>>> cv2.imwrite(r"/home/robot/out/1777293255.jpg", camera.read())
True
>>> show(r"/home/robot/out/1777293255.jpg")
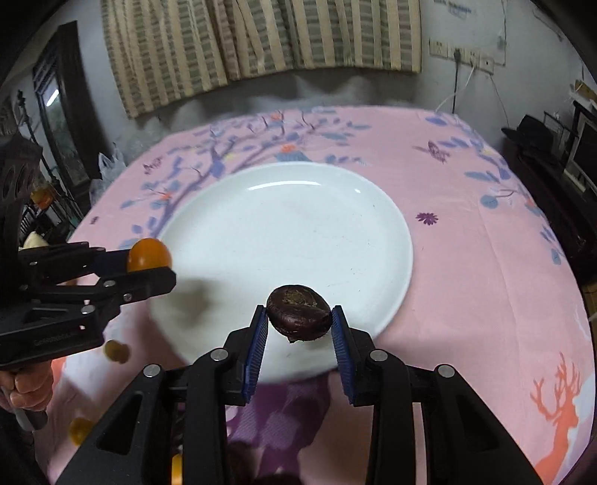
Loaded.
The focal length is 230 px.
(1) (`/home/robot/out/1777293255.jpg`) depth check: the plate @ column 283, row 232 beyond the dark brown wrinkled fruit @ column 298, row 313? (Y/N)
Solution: Y
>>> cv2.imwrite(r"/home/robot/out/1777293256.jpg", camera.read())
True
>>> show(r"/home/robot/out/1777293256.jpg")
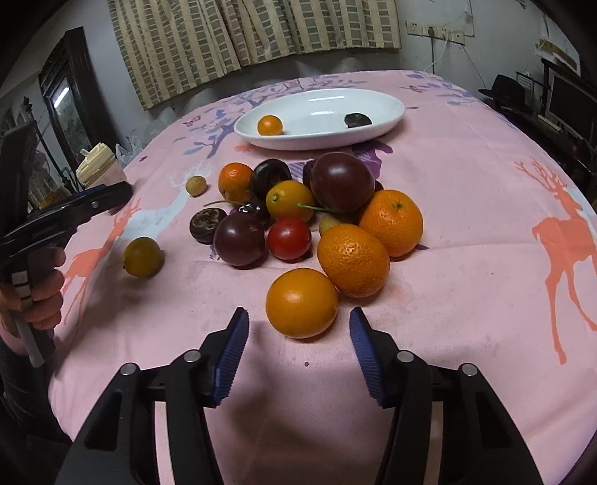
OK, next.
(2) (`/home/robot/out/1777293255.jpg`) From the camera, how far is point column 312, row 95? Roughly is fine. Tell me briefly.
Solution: Close to 84 cm.
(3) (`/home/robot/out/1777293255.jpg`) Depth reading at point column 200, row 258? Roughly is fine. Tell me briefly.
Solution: Around 23 cm.
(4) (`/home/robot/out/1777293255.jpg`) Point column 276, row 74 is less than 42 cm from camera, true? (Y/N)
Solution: N
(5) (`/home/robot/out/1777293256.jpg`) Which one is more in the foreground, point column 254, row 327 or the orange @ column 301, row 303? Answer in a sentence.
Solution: The closer one is the orange @ column 301, row 303.
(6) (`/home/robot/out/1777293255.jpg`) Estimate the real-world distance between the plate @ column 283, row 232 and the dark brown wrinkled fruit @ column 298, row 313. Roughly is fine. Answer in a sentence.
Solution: I'd say 15 cm.
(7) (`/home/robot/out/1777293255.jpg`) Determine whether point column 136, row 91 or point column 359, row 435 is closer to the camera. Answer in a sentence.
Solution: Point column 359, row 435 is closest.
